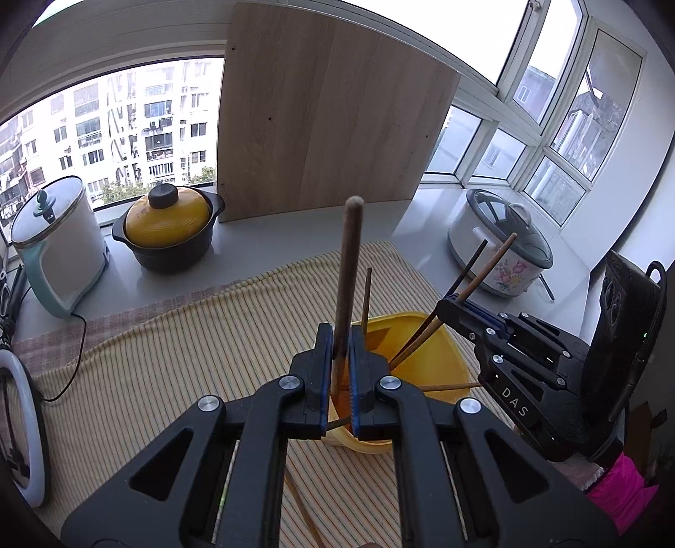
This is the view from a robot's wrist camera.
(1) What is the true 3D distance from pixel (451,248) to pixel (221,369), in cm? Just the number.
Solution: 54.4
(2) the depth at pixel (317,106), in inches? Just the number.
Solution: 15.9
